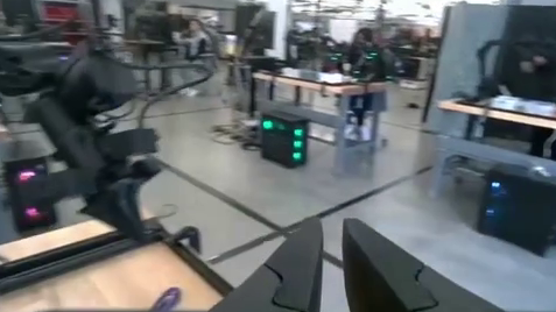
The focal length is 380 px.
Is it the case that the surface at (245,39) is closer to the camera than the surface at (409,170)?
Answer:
No.
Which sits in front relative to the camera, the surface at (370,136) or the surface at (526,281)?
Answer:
surface at (526,281)
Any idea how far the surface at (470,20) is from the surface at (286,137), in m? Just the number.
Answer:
2.48
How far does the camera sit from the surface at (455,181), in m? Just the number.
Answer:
3.58
